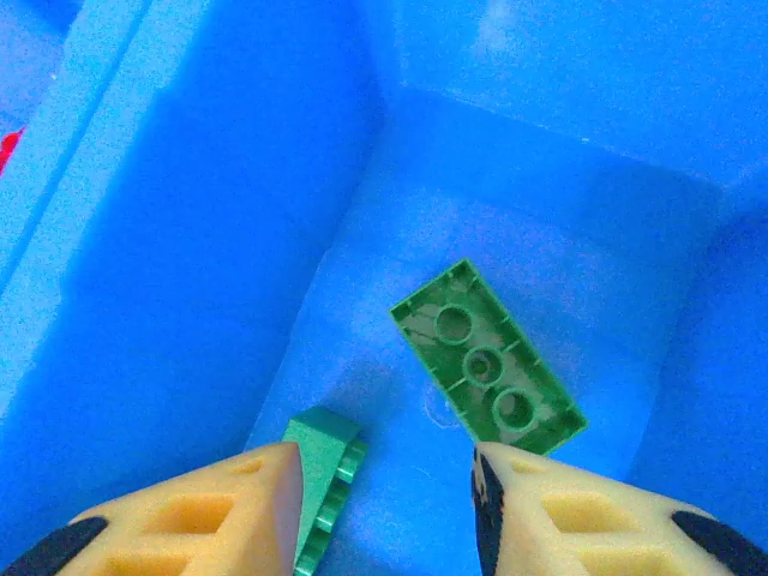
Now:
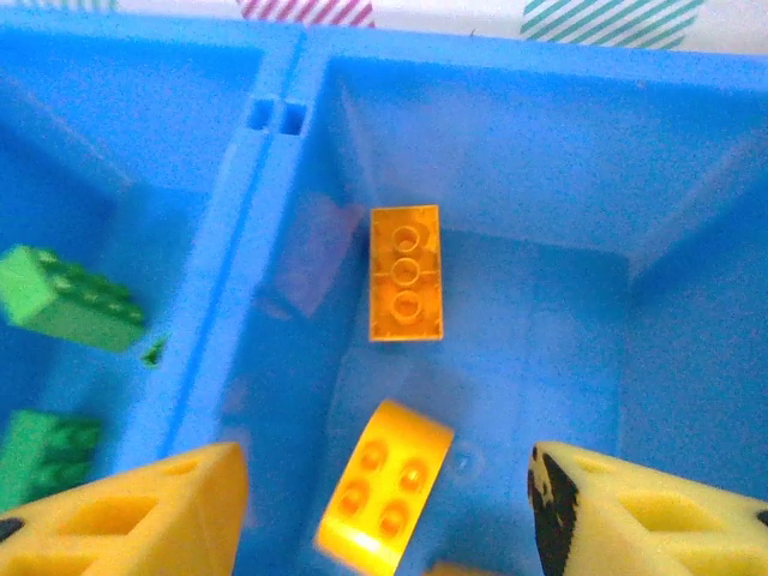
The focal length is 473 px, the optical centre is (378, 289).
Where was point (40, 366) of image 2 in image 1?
[279, 336]
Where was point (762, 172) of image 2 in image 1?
out of view
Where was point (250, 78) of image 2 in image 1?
out of view
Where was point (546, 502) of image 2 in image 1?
on the gripper
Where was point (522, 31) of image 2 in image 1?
out of view
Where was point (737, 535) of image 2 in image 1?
on the gripper
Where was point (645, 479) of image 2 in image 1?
on the gripper
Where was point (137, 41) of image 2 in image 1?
out of view
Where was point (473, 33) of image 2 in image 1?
out of view
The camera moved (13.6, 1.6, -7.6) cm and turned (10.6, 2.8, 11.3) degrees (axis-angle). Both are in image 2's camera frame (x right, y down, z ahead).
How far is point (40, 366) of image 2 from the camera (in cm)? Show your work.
Same point in image 1: (279, 336)
Lens distortion: small
Corrected for the turn = (279, 336) rotated by (-10.6, -2.8, -11.3) degrees = (271, 450)
Shift in x = 271 - 40 = 231 px
Pixels from centre = 271 - 378 = -107 px
Depth = (focal length * move right - pixels from centre * move ahead) / shift = (473 * 13.6 - (-107) * (-7.6)) / 231 = (6432.8 - 813.2) / 231 = 5619.6 / 231 = 24.3 cm
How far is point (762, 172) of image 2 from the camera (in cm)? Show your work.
Same point in image 1: out of view, so can't triangulate
Depth by eye: about 13.2 cm
